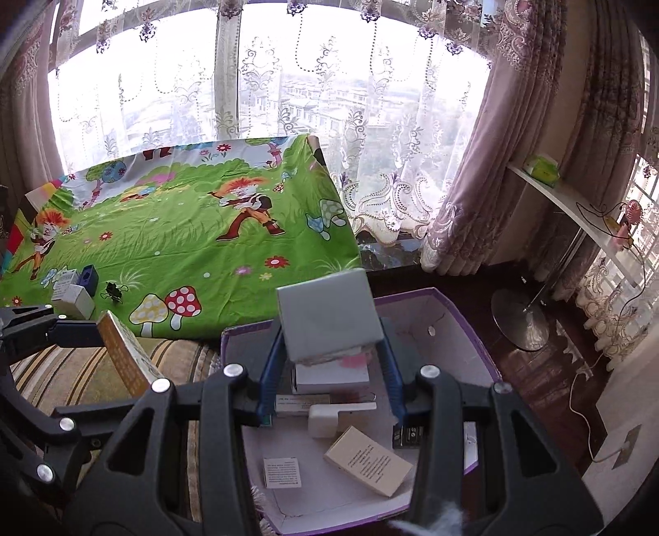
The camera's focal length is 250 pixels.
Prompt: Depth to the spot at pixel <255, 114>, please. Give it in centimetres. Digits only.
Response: 68.2

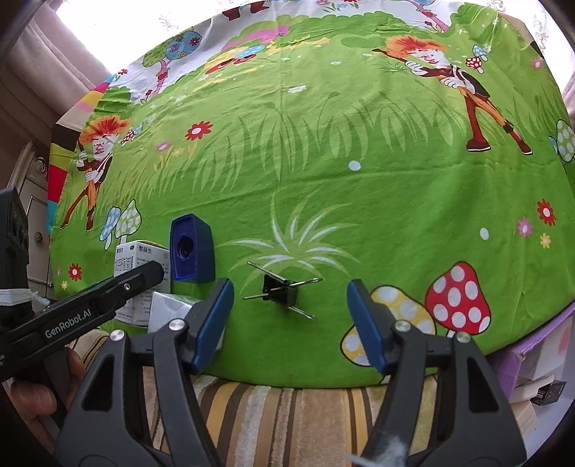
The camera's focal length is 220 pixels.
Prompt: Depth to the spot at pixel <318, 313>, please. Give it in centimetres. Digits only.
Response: 13.7

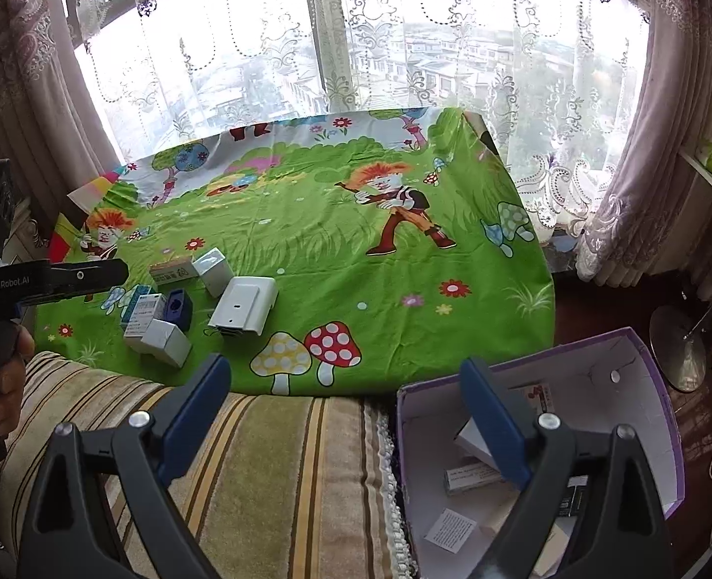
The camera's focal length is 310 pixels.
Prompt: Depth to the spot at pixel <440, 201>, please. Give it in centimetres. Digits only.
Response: 45.5

